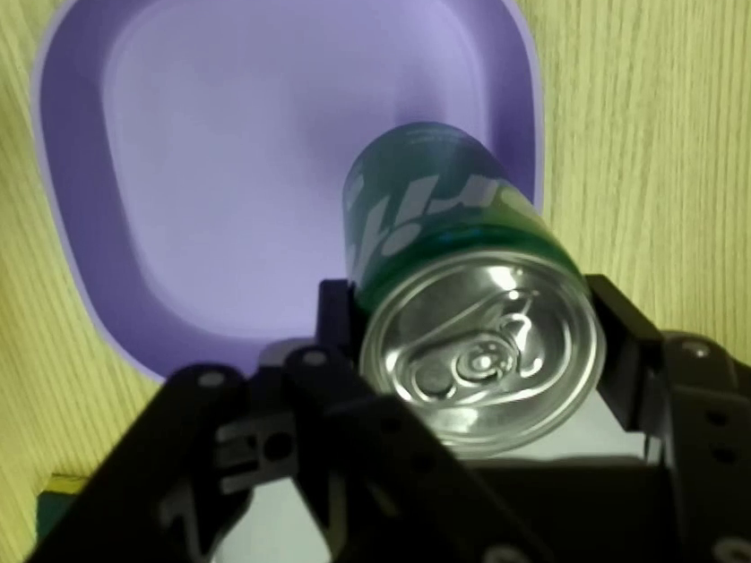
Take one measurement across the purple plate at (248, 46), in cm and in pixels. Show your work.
Physical span ≈ 18.0 cm
Edges: (51, 204), (535, 56)
Span in the image = √((535 − 51)² + (204 − 56)²) = 506 px
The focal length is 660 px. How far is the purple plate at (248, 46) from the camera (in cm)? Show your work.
Depth = focal length × physical span ÷ span in the image = 660 × 18.0 ÷ 506 = 23.5 cm
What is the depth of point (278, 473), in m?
0.120
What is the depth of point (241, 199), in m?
0.276
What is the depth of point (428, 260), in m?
0.137
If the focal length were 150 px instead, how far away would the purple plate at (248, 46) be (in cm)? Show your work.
Depth = focal length × physical span ÷ span in the image = 150 × 18.0 ÷ 506 = 5.3 cm
